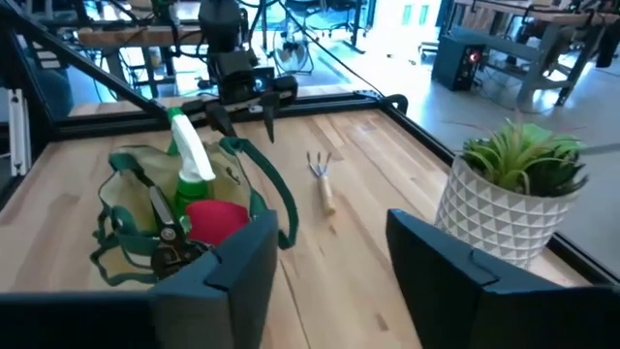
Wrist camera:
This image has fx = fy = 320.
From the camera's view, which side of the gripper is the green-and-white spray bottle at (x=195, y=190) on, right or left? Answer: left
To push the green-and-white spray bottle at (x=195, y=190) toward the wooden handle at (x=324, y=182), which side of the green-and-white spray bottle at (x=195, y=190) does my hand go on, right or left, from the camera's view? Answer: left
